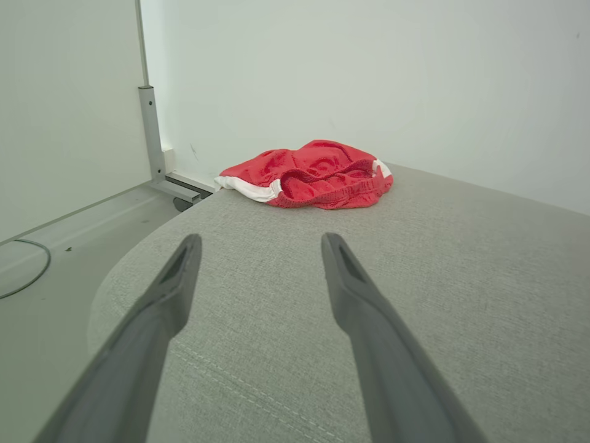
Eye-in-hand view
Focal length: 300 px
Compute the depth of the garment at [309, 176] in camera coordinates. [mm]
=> 406 mm.
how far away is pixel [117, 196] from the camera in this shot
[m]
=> 0.865 m.
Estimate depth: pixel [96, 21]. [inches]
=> 27.1 in.
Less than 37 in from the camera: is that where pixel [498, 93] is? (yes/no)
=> Yes.
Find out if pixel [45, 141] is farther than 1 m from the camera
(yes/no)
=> No.
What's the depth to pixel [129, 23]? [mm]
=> 767 mm.
